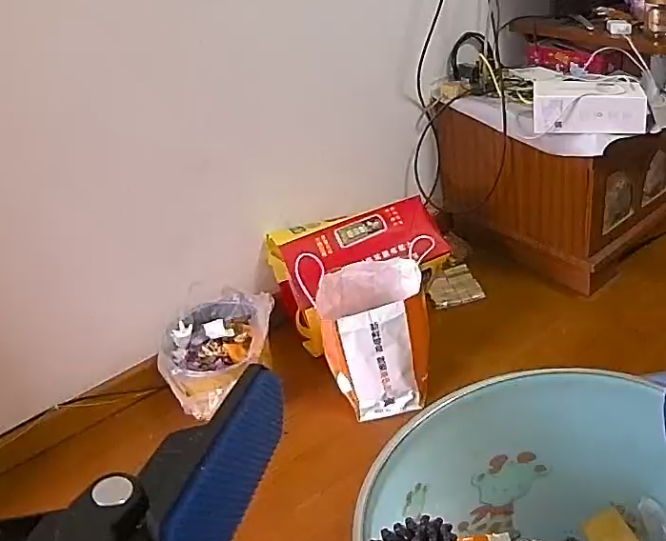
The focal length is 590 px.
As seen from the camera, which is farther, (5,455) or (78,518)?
(5,455)

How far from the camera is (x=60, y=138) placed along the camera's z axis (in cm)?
101.2

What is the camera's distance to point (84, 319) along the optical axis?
1.168 metres

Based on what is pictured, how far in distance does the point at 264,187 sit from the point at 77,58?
19.83 inches

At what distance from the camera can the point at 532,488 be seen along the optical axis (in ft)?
1.293

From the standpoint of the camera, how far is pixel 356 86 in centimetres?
131.7

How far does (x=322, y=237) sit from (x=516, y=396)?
91.6 centimetres

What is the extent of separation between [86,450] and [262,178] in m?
0.712

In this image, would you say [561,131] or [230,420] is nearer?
[230,420]

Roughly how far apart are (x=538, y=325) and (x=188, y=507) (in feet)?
4.177

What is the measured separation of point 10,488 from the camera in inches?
42.28

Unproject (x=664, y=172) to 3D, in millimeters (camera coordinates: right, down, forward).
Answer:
(856, -250, 1340)

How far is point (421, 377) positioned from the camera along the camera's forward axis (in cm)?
112.4

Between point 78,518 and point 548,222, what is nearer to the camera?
point 78,518

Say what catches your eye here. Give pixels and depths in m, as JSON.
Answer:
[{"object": "cluttered TV cabinet", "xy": [568, 186], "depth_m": 1.194}, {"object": "pale blue bin", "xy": [539, 424], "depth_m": 0.362}, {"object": "red box", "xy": [368, 243], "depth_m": 1.219}]

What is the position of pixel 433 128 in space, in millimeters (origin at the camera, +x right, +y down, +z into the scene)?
(255, -368, 1473)

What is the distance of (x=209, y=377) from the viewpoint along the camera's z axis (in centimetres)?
106.5

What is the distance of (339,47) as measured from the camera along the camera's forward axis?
125.4 cm
